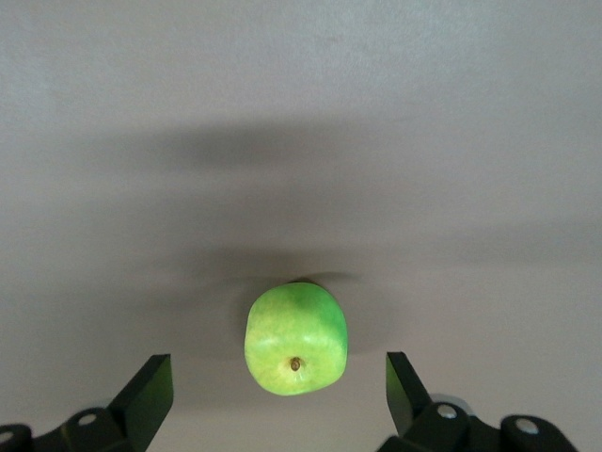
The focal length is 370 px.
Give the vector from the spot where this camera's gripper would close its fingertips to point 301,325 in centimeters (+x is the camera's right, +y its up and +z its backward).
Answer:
(1.0, -0.7, -8.3)

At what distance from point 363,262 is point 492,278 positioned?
10.5 cm

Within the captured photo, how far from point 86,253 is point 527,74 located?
0.356 metres

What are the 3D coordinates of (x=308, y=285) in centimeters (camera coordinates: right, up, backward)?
(0.5, -4.5, -28.0)

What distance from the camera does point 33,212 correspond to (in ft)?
0.947

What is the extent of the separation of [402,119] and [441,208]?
0.242 feet

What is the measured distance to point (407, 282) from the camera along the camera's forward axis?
0.973 ft

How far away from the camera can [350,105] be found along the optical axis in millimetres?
250

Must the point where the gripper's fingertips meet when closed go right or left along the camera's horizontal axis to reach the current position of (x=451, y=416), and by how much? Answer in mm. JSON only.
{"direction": "right", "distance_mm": 52}

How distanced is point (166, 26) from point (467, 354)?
13.75 inches

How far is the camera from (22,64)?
9.81 inches

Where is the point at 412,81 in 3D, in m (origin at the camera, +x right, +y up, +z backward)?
(0.073, 0.098, -0.243)

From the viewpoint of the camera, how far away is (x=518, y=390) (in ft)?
1.090

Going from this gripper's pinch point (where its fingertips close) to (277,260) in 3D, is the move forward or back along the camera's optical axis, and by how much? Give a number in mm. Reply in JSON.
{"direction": "forward", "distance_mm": 131}

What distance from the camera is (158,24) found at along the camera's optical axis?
23.7 cm

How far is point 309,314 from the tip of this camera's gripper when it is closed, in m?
0.090

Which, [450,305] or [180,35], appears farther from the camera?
[450,305]

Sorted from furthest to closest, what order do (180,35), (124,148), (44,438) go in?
(124,148)
(180,35)
(44,438)

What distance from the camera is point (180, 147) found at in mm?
265

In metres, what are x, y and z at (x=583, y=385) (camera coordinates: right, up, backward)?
(0.254, -0.143, -0.327)

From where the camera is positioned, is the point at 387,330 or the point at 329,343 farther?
the point at 387,330

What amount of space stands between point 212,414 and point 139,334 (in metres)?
0.111

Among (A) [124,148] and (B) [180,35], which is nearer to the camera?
(B) [180,35]

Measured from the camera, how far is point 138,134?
26.3 centimetres

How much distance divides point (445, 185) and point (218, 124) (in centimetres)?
17.0

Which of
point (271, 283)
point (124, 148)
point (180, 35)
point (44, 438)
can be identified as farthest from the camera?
point (271, 283)

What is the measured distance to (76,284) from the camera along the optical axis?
1.021ft
